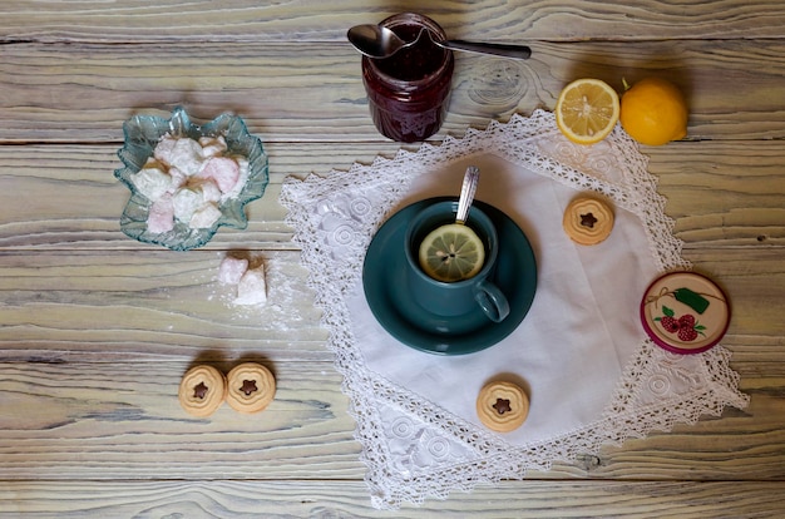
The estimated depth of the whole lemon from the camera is 100.1 cm.
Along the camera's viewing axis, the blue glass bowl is 104.7 cm out.
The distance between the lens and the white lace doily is 97.2 cm.
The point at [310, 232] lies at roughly 101.9 cm from the camera.
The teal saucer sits 95.6 cm from the camera.
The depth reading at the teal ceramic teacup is 91.4 cm.
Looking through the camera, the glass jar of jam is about 96.7 cm away.
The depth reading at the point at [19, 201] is 104.8 cm.
